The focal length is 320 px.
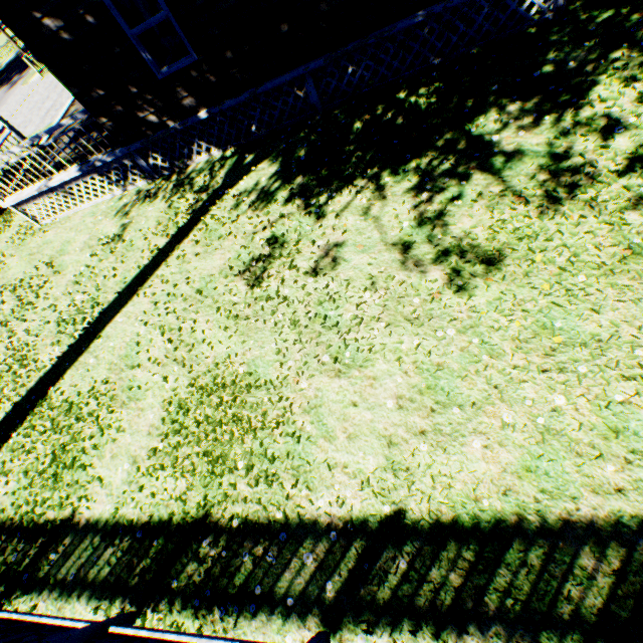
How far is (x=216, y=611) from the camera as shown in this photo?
3.68m

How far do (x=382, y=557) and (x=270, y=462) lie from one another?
5.51 feet

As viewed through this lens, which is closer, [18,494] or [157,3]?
[18,494]

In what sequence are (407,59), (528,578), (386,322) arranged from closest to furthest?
(528,578) < (386,322) < (407,59)

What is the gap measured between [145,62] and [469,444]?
30.4 ft

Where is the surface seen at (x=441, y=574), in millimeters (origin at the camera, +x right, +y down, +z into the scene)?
(1171, 2465, 3137)

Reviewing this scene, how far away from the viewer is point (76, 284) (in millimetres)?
8164

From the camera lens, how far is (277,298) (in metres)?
5.50

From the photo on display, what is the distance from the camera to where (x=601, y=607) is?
2684 millimetres

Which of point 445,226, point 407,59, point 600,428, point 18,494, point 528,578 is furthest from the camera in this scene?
point 407,59

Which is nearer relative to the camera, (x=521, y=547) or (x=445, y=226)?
(x=521, y=547)

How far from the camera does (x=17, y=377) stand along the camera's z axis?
717 cm

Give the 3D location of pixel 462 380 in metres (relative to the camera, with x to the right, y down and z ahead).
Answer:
(1.70, 0.71, 3.88)

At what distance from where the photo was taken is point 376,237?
17.6 feet

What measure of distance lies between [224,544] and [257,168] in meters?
7.39

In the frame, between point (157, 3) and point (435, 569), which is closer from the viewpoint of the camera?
point (435, 569)

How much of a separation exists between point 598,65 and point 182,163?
9.41 m

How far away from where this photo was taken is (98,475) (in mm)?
5105

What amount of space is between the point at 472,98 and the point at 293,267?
4.69 meters

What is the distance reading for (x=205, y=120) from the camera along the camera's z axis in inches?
312

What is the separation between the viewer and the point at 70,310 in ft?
25.0

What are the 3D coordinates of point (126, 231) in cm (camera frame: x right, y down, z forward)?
(-518, -238, 852)

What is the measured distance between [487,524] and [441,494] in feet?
1.54
